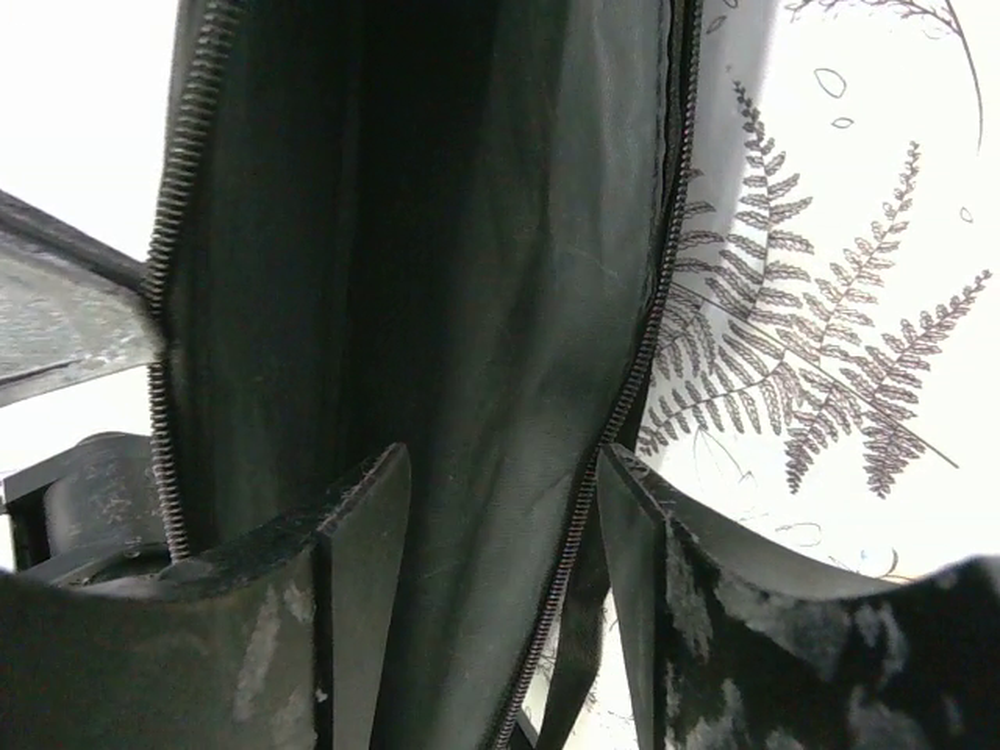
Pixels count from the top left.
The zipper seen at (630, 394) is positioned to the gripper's right.
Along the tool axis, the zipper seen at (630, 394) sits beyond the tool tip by 0.9 in.
